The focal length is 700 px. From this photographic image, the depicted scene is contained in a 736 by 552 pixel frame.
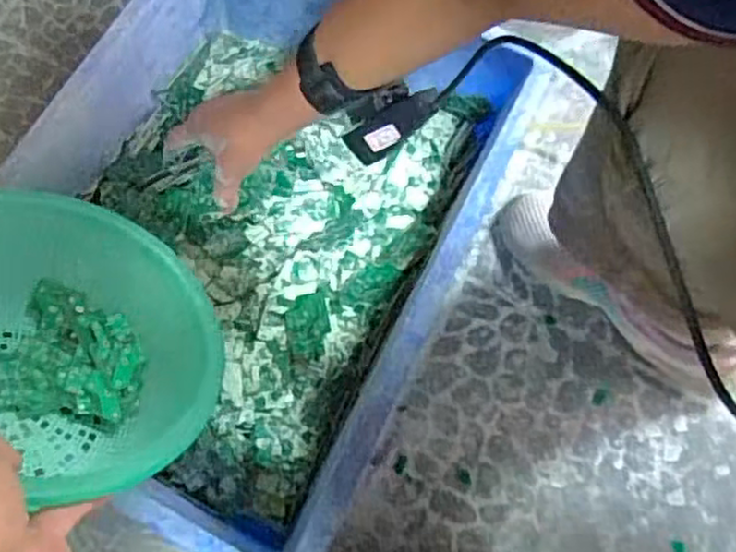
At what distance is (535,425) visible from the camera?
0.682 m

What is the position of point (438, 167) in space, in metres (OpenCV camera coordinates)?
(0.065, -0.104, 0.671)

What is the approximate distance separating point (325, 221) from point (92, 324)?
0.223m

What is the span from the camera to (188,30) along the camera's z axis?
0.668 metres

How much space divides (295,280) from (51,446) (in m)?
0.251

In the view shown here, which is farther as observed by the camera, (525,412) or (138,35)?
(525,412)

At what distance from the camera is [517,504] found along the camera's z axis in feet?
2.168

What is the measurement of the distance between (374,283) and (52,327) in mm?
268

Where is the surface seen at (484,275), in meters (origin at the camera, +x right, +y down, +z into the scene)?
(0.112, -0.003, 0.720)

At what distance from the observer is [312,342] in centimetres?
59.6

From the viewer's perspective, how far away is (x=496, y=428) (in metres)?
0.678

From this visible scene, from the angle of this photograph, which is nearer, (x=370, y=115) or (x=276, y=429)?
(x=370, y=115)

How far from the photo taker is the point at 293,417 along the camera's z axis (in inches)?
23.50

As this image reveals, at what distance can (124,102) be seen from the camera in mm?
626

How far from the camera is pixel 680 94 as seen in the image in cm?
32.0

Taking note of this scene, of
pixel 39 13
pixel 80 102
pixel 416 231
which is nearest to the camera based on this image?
pixel 80 102

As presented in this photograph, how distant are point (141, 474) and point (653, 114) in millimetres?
308

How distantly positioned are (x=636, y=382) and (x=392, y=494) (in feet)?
0.822

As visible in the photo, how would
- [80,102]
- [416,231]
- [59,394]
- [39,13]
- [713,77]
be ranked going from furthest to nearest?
[39,13]
[416,231]
[80,102]
[59,394]
[713,77]

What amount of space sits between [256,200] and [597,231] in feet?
0.918

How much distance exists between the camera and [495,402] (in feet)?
2.245

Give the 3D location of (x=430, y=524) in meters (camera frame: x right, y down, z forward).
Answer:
(0.050, 0.213, 0.647)

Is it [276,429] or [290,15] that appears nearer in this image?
[276,429]
